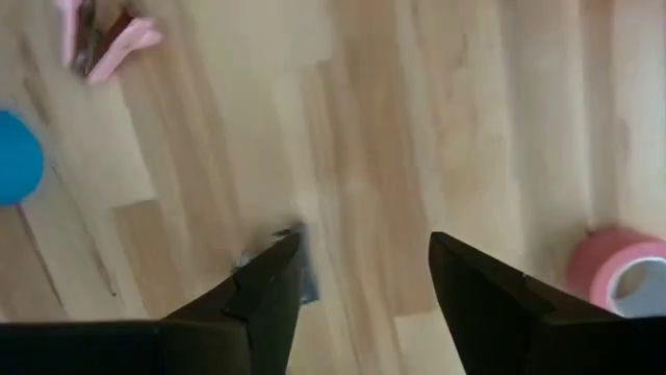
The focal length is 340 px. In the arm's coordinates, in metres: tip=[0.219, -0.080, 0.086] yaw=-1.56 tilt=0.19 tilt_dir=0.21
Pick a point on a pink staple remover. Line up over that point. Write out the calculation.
Pink staple remover: pixel (98, 47)
Spot straight below the gripper: (362, 190)
Offset right in the picture ≈ -0.152 m
Offset up in the picture ≈ 0.085 m
Picture right, in the arm's axes = (cos(yaw), sin(yaw)) = (cos(-1.56), sin(-1.56)) = (0.011, -1.000)
Picture up, in the arm's axes = (-sin(yaw), cos(yaw)) = (1.000, 0.011)
Move = offset right × picture right + offset up × picture up = -0.152 × (0.011, -1.000) + 0.085 × (1.000, 0.011) = (0.083, 0.153) m
Target = tip + move = (0.219, -0.080) + (0.083, 0.153) = (0.302, 0.073) m
Length of the move = √(0.083² + 0.153²) = 0.174 m
Already lined up (within 0.02 m)? 0.174 ≥ 0.02, so no
